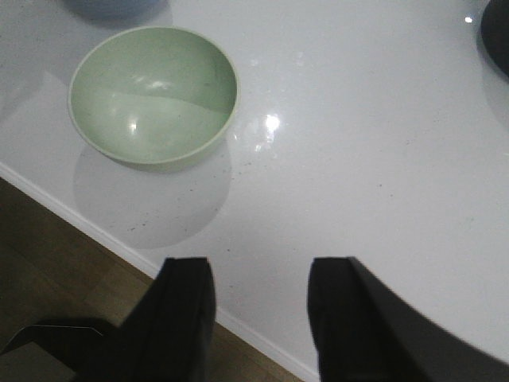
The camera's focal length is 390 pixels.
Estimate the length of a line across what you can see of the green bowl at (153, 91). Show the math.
True size ~ 12.8 cm
Edge pixels: (70, 86), (234, 105)
Size in pixels = sqrt((234 - 70)**2 + (105 - 86)**2) = 165 px
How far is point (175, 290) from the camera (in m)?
0.098
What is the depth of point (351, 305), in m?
0.092
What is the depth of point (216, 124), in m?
0.351
